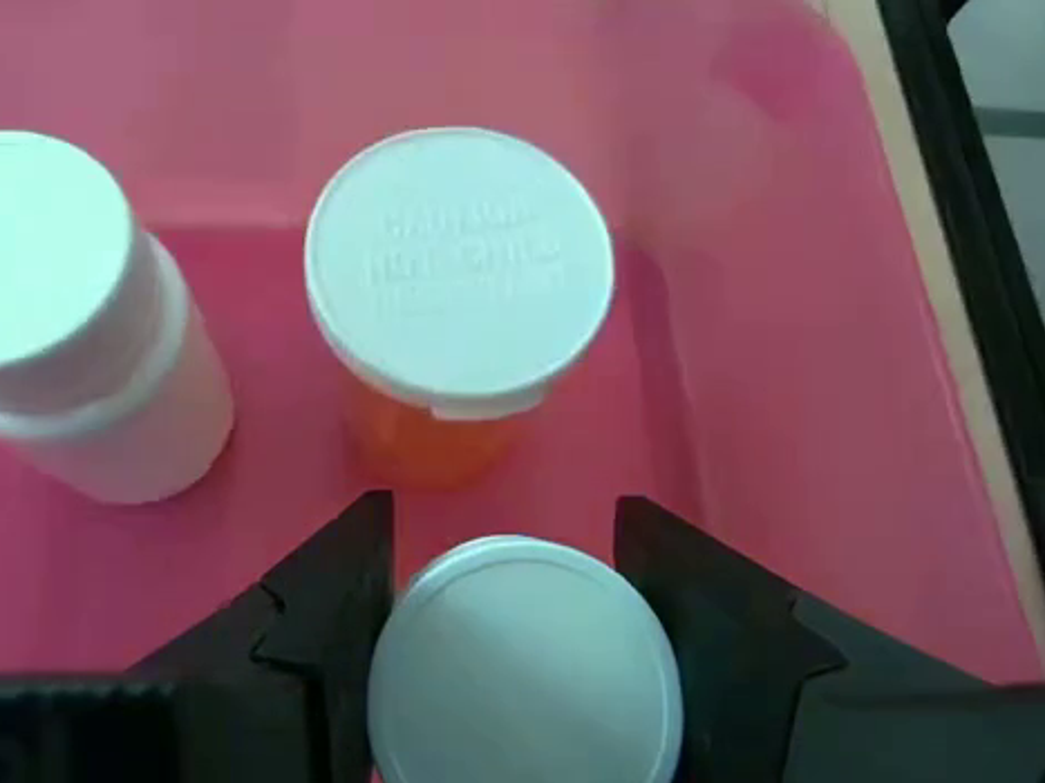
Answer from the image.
1. How wide is the white cap where the fingers would close on it?
4.2cm
2. Depth of the white pill bottle from the viewer?
8.9cm
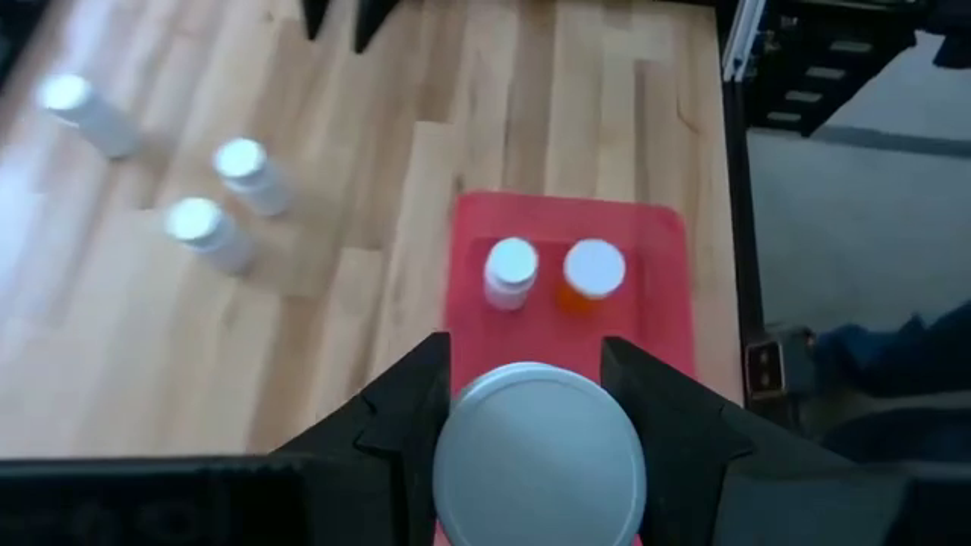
3. Depth of the white-capped bottle at (540,452) from the viewer?
7.9cm
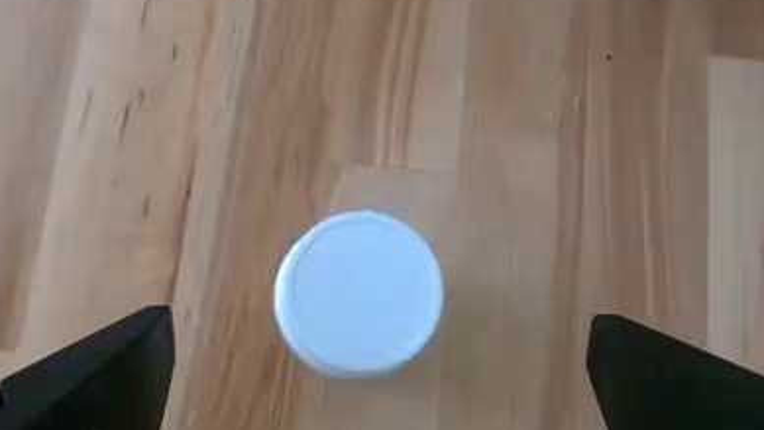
4. Depth of the white round cap from the viewer?
13.8cm
